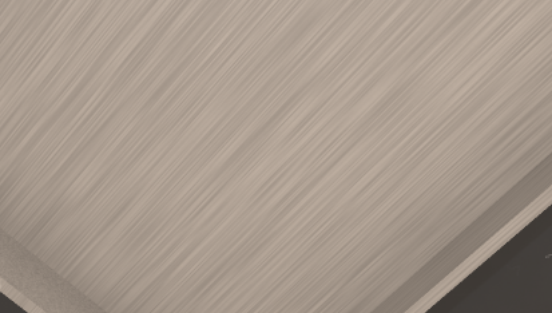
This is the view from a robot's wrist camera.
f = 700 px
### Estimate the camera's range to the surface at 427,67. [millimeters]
226 millimeters.

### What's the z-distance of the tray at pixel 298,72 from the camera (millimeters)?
234 millimeters.

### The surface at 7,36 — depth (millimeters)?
246 millimeters.

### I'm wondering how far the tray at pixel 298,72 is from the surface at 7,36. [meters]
0.099 meters.

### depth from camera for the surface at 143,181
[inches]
10.1 inches.

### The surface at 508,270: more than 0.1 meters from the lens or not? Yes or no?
Yes.

